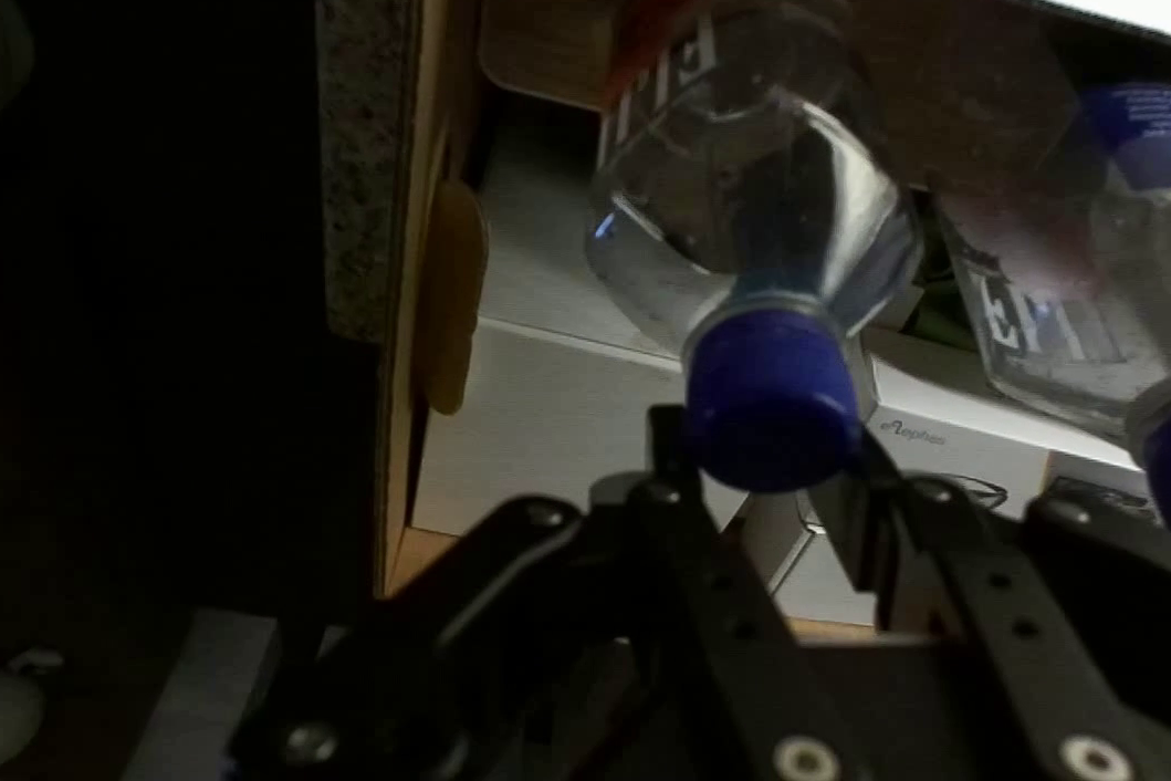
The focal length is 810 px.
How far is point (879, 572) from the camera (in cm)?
13.5
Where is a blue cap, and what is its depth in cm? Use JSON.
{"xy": [769, 412], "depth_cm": 15.0}
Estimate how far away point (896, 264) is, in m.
0.187
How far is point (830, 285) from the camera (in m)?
0.178
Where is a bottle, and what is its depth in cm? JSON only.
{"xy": [754, 235], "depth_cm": 18.1}
